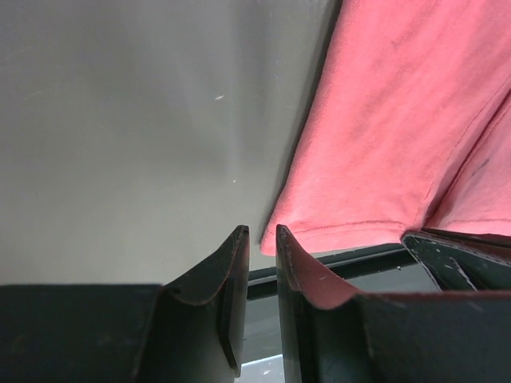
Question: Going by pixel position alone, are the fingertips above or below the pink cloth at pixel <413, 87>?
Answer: Below

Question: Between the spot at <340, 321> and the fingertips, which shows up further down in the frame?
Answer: The spot at <340, 321>

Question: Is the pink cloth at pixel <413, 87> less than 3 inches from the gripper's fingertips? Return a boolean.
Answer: False

